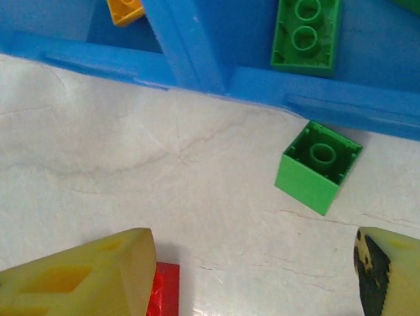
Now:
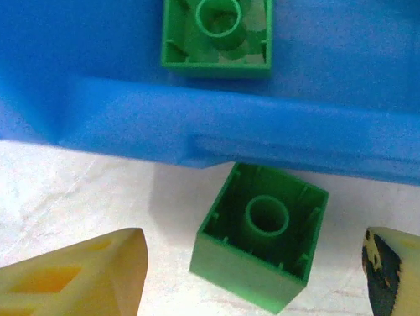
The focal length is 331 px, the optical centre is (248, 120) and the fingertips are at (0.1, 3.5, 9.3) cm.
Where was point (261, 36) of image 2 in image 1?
[327, 50]
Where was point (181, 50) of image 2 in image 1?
[282, 56]
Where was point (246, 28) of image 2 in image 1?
[320, 45]
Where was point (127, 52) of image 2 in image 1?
[255, 56]
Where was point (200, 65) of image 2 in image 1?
[292, 65]
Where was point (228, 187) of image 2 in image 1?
[301, 136]
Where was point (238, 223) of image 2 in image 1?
[305, 154]
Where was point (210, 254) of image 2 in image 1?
[288, 168]
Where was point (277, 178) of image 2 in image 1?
[331, 135]
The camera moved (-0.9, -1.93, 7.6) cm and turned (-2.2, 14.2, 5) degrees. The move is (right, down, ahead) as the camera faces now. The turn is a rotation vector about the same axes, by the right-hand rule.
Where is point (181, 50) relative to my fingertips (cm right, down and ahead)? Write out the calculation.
Match in image 1: (282, 56)
Lens distortion: small, but there's too little parallax to triangulate reliably
Depth: about 10.3 cm
Right of the camera = (x - centre x) * depth / focal length = (181 - 248) * 10.3 / 331 = -2.1 cm
Down from the camera = (y - centre y) * depth / focal length = (50 - 120) * 10.3 / 331 = -2.2 cm
Offset = (right, down, depth) - fingertips = (-2.1, -2.2, 10.3) - (0.1, 3.5, 9.3) = (-2.2, -5.7, 1.0) cm
Would closing now pinch that exact spot? no
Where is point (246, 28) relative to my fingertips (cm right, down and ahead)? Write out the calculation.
Match in image 1: (320, 45)
Lens distortion: small
Without the rotation = (320, 45) rotated by (2.2, -14.2, -5) degrees = (230, 31)
Disparity in x = 230 - 246 = -16 px
Pixels from centre = 230 - 248 = -18 px
Depth = (focal length * move right - pixels from centre * move ahead) / disparity = (331 * (-0.9) - (-18) * 7.6) / (-16) = (-297.9 - (-136.8)) / (-16) = -161.1 / (-16) = 10.1 cm
Right of the camera = (x - centre x) * depth / focal length = (246 - 248) * 10.1 / 331 = -0.1 cm
Down from the camera = (y - centre y) * depth / focal length = (28 - 120) * 10.1 / 331 = -2.8 cm
Offset = (right, down, depth) - fingertips = (-0.1, -2.8, 10.1) - (0.1, 3.5, 9.3) = (-0.2, -6.3, 0.8) cm
Would closing now pinch that exact spot? no
